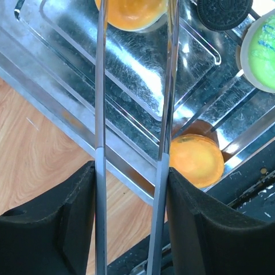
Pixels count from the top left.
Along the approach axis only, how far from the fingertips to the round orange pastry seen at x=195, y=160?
64 mm
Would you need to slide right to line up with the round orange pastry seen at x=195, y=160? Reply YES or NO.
YES
